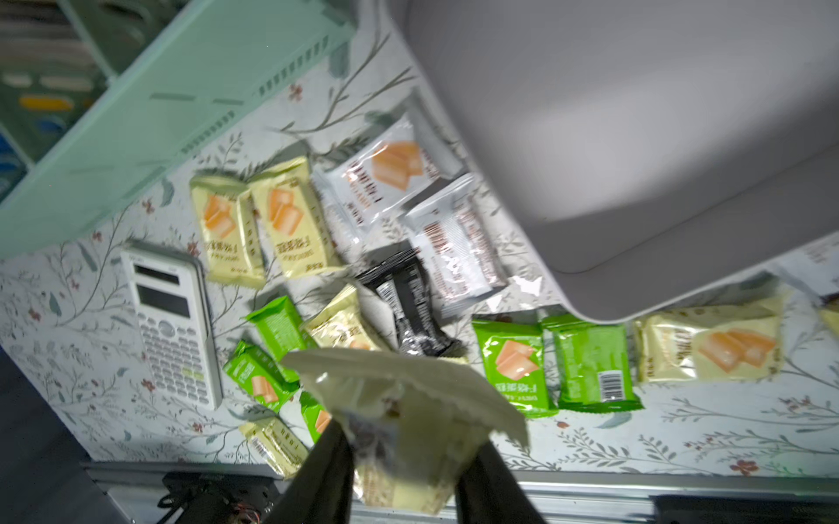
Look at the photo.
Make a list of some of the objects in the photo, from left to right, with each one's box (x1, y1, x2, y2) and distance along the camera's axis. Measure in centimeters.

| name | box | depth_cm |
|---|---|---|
| mint green plastic basket | [0, 0, 354, 258] | 13.8 |
| white calculator | [121, 244, 222, 410] | 27.4 |
| green snack packet | [223, 341, 299, 413] | 28.5 |
| green snack packet | [245, 296, 317, 382] | 25.7 |
| green snack packet | [300, 391, 332, 443] | 29.0 |
| white snack packet | [316, 98, 462, 238] | 17.9 |
| black snack packet | [357, 249, 460, 357] | 20.8 |
| white snack packet | [401, 173, 507, 311] | 19.1 |
| green snack packet | [472, 318, 558, 418] | 21.3 |
| green snack packet | [541, 314, 643, 413] | 20.3 |

